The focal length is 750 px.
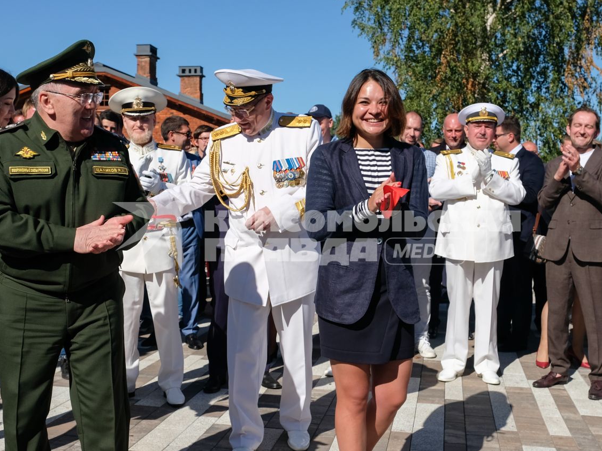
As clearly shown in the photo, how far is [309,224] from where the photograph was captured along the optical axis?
11.6 ft

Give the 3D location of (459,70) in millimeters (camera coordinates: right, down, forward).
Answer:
(4292, -4208, 20207)

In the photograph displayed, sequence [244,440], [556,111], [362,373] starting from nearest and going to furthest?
[362,373] → [244,440] → [556,111]

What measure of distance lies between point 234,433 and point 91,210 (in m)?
1.82

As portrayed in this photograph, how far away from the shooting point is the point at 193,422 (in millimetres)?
5104

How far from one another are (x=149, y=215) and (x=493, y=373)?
3.96 meters

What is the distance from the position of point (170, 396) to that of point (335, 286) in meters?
2.45

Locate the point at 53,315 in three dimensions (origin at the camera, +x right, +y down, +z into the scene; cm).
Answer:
(-104, 38, 316)

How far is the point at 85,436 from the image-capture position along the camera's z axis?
10.6 ft

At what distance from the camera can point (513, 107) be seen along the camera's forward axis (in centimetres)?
2077

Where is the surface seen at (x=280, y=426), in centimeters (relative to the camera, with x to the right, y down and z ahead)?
(-14, 137, 505)

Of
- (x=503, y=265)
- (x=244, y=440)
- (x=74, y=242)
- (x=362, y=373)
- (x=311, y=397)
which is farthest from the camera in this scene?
(x=503, y=265)

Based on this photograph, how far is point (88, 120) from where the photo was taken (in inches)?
127

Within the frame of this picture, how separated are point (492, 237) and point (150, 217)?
146 inches

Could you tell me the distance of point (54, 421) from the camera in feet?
16.7

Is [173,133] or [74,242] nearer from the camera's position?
[74,242]

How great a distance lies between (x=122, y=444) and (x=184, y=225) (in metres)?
5.10

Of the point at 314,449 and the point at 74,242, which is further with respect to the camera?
the point at 314,449

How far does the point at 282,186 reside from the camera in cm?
431

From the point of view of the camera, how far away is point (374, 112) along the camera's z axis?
3.54 meters

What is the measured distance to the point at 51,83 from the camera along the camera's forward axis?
3.16 meters

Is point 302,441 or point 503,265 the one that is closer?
point 302,441

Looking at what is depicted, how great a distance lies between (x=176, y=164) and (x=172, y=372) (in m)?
1.54
